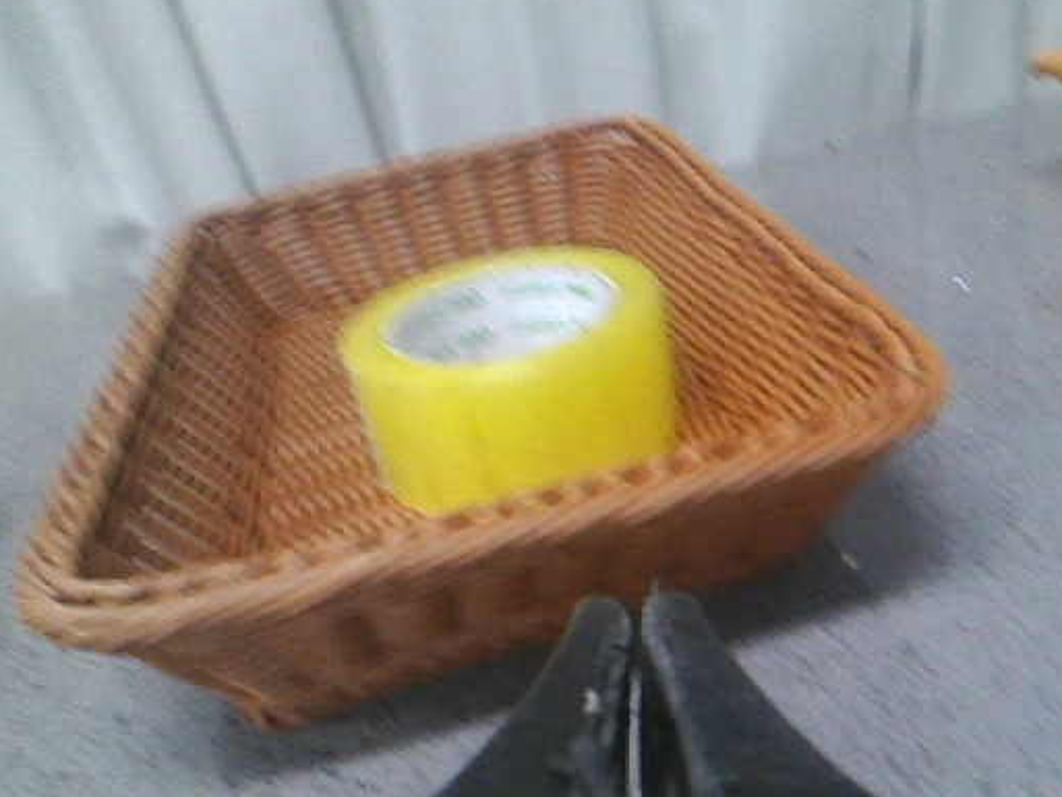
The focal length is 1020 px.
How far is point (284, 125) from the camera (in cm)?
60.4
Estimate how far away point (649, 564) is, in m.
0.279
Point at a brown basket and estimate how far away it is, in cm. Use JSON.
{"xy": [222, 541], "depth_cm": 33.3}
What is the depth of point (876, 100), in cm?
66.0
